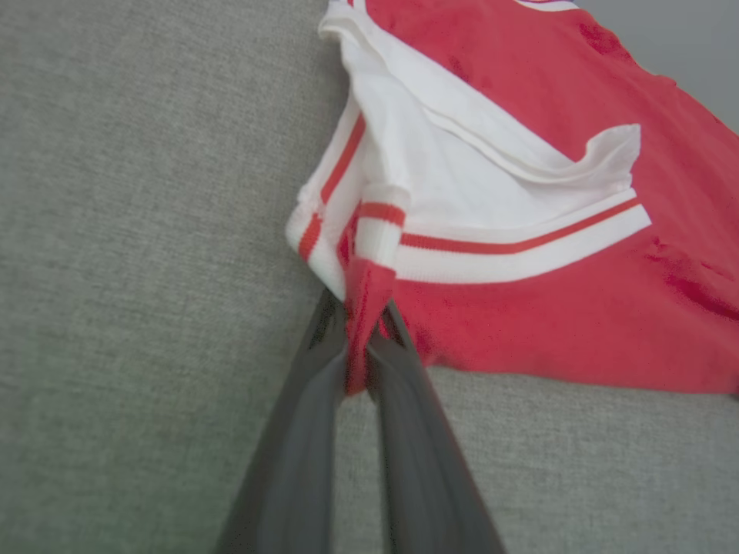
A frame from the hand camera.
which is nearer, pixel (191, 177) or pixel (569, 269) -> Pixel (191, 177)
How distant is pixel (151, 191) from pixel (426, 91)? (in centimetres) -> Approximately 10 centimeters
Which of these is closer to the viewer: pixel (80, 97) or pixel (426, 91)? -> Pixel (80, 97)
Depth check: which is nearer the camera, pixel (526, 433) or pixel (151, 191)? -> Pixel (151, 191)
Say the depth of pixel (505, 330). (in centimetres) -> Approximately 13 centimeters
